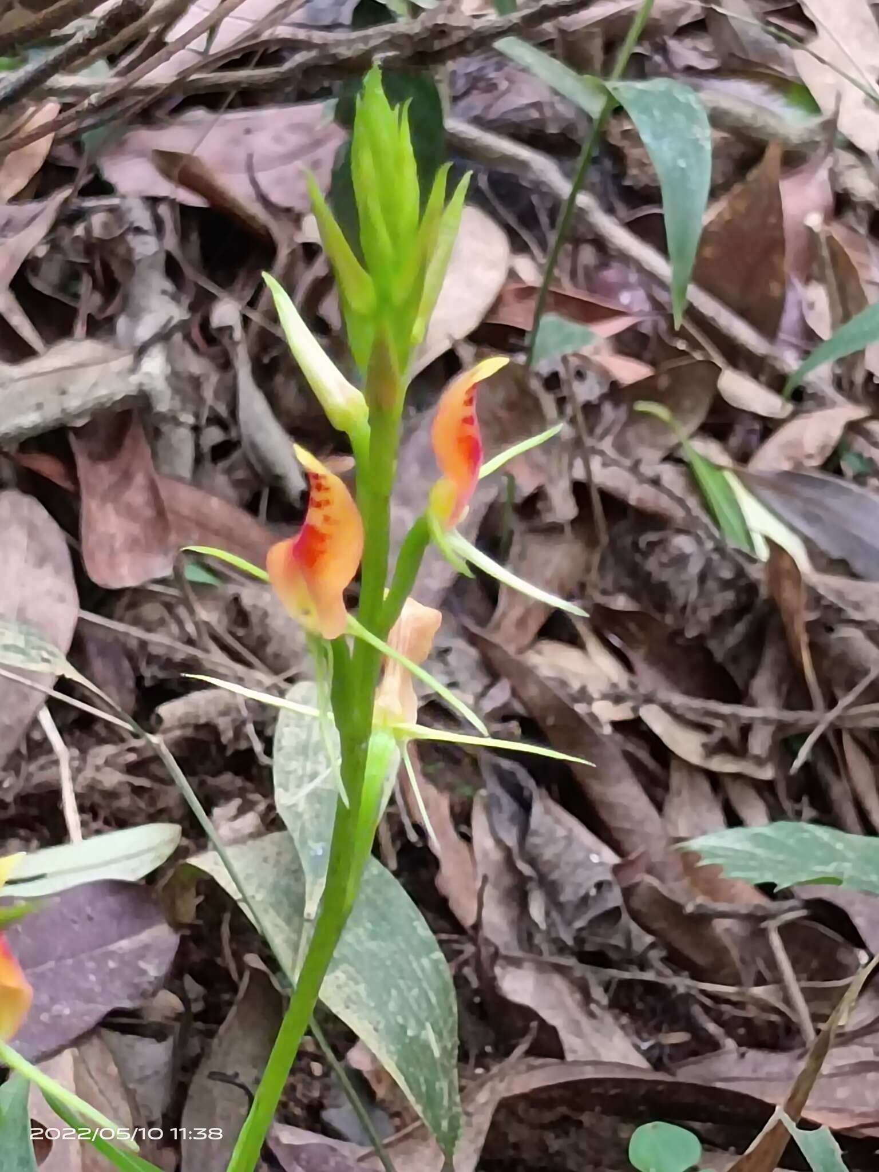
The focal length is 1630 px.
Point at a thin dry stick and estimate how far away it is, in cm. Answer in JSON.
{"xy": [628, 245], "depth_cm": 33.7}
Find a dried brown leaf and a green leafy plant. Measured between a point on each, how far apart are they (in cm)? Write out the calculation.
Dried brown leaf: pixel (535, 977), depth ≈ 22.8 cm
Green leafy plant: pixel (661, 141), depth ≈ 25.2 cm
Gap across the image ≈ 12.5 cm
Depth gap = 25.2 − 22.8 = 2.4 cm
Total distance = √(gap across the image² + depth gap²) = √(12.5² + 2.4²) = 12.7 cm
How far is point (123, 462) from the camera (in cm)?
26.5
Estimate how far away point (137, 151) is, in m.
0.308
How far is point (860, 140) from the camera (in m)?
0.377
